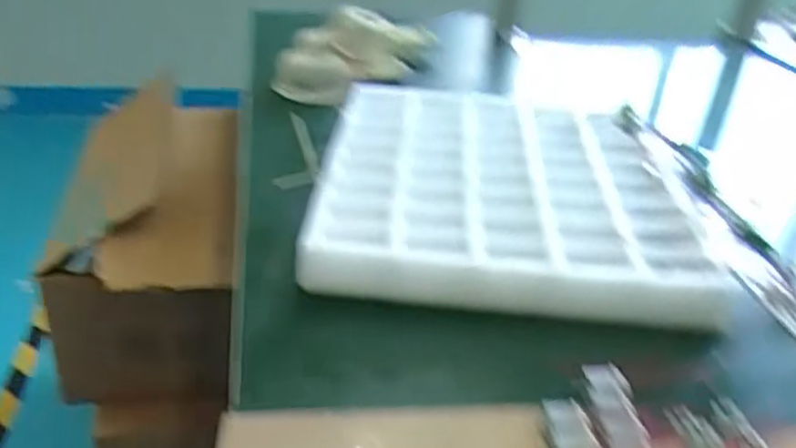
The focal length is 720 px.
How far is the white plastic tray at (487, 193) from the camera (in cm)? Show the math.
Edges: (295, 243), (735, 284)
Physical size ≈ 39.7 cm
Apparent size = √((735 - 295)² + (284 - 243)²) = 442 px
Depth = focal length · physical size / apparent size = 720 · 39.7 / 442 = 64.7 cm
